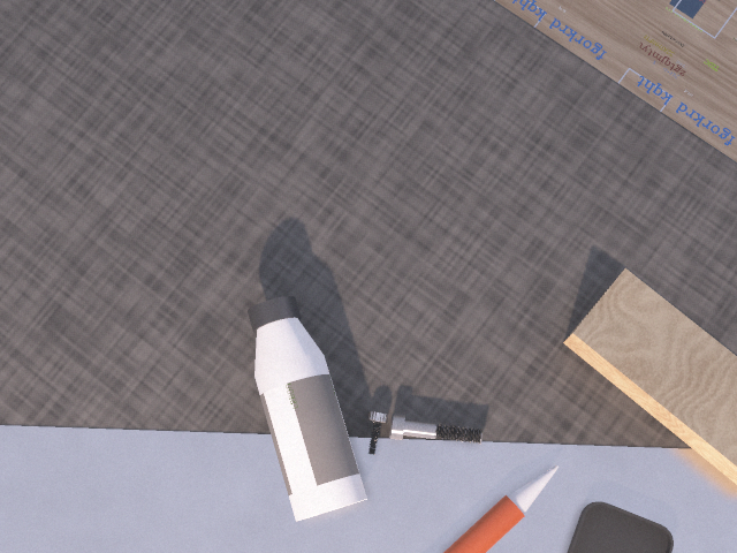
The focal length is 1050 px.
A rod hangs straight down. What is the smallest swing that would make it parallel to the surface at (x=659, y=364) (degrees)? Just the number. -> 58
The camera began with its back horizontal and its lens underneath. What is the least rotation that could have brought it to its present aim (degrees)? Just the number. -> 12
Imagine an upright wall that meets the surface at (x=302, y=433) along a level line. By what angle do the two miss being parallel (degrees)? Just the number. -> 84
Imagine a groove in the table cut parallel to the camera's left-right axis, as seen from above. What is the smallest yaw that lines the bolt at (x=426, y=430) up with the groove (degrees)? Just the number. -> 7
